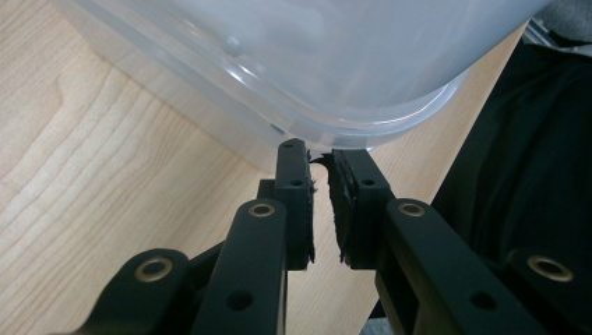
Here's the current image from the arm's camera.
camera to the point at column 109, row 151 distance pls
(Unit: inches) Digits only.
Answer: 7.4
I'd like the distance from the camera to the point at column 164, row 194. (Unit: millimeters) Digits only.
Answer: 193
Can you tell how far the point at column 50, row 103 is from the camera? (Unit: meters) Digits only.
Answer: 0.185
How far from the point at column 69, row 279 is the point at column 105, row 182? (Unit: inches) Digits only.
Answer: 2.4
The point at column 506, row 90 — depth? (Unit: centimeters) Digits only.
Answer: 31.0
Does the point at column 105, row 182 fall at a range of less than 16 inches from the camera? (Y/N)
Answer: Y
